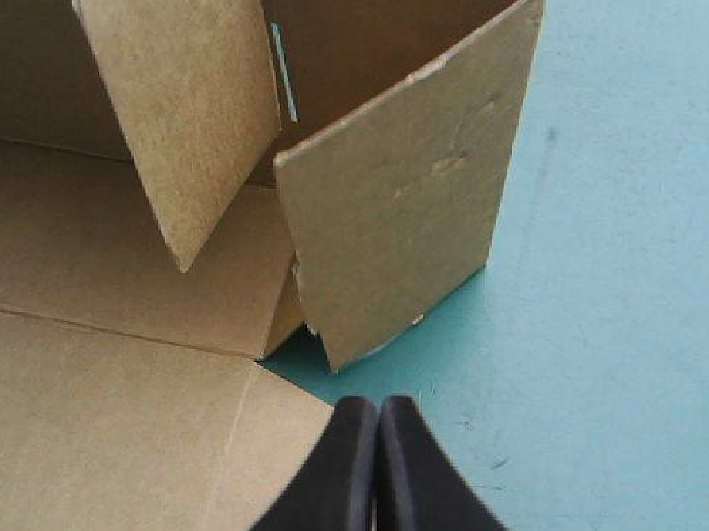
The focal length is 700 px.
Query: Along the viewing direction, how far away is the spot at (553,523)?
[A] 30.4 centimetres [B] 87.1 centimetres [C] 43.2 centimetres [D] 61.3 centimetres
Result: [A]
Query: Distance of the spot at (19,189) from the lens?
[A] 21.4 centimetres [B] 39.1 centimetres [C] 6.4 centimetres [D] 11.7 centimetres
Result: [B]
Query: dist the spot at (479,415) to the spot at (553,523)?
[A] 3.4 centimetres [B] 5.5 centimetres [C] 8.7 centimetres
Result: [B]
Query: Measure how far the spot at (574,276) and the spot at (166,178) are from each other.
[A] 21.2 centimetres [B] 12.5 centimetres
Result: [A]
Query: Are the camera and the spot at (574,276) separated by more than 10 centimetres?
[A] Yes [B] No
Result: [A]
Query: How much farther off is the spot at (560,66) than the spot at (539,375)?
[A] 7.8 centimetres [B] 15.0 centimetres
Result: [A]
